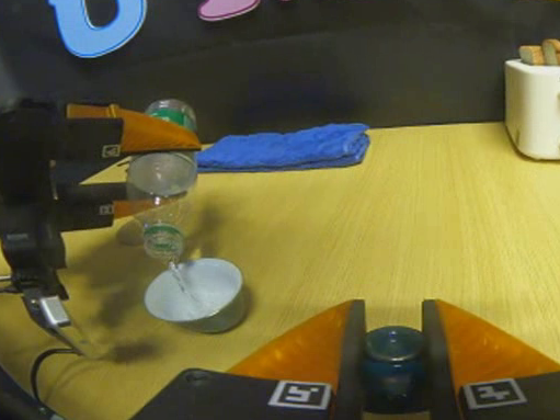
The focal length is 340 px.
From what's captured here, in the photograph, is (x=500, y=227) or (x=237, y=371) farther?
(x=500, y=227)

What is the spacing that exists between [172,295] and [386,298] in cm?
17.3

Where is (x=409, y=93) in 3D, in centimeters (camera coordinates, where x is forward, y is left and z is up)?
(53.0, -22.0, 23.9)

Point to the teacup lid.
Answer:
(395, 365)

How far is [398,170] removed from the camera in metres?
0.420

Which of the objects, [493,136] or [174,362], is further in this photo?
[493,136]

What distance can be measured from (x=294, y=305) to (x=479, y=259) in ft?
0.513

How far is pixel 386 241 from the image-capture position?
29.3cm

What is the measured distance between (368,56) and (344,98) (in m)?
0.103

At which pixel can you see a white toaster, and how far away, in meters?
[557, 108], 0.289 meters

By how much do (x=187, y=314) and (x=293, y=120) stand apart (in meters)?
0.501

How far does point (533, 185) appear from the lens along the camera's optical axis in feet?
0.977

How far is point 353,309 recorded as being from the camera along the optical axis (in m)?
0.135

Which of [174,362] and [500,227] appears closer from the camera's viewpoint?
[174,362]

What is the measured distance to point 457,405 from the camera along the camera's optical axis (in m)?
0.060

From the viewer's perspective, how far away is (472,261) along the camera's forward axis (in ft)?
0.761

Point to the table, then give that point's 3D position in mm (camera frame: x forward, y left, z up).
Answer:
[543, 236], at (225, -228, -30)

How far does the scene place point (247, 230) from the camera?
1.248 ft

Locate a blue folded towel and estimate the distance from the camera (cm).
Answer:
[285, 147], 58.1 cm

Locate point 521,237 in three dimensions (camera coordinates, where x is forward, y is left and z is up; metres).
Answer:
(0.235, -0.208, -0.031)

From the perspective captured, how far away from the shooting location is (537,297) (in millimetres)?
174
